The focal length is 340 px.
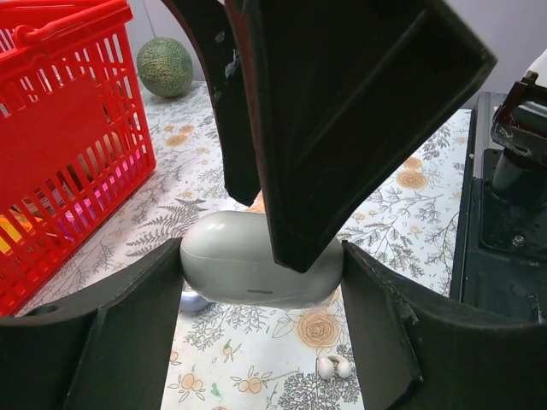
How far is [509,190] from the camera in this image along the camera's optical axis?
39.0 centimetres

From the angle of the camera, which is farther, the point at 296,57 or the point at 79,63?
the point at 79,63

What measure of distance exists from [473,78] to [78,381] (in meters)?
0.111

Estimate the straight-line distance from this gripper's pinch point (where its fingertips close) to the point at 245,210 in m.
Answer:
0.307

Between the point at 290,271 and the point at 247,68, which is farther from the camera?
the point at 290,271

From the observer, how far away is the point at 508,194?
39.4cm

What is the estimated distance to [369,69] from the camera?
0.085 m

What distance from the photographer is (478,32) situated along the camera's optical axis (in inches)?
21.82

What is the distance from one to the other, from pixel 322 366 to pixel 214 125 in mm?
485

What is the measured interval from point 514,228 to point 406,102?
0.377m

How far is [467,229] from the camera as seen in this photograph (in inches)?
15.40

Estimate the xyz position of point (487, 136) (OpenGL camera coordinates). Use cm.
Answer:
(34.6, 11.3, -51.9)

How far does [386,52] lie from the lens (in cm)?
8.2

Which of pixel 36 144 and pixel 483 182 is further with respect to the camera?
pixel 483 182

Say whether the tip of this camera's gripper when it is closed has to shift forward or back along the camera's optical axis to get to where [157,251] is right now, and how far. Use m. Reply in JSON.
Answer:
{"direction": "back", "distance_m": 0.020}

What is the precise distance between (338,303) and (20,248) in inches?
13.40

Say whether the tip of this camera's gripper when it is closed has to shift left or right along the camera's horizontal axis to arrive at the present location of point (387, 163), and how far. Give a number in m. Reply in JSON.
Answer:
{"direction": "right", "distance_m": 0.036}

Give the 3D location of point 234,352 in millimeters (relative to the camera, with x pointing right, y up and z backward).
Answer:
(-30, -135, -313)

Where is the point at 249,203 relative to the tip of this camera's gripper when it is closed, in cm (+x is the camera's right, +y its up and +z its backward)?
(-0.8, 2.0, -3.5)

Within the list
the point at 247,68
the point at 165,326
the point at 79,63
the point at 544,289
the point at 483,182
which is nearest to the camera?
the point at 247,68

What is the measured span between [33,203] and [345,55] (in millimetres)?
382

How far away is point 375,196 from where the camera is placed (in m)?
0.449

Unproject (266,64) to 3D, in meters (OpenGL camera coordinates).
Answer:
(0.000, 0.035, -0.081)

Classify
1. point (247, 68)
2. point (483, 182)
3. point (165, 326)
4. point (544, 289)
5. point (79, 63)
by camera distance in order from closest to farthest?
1. point (247, 68)
2. point (165, 326)
3. point (544, 289)
4. point (79, 63)
5. point (483, 182)

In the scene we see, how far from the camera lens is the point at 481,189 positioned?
0.430 m

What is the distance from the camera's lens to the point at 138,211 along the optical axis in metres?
0.478
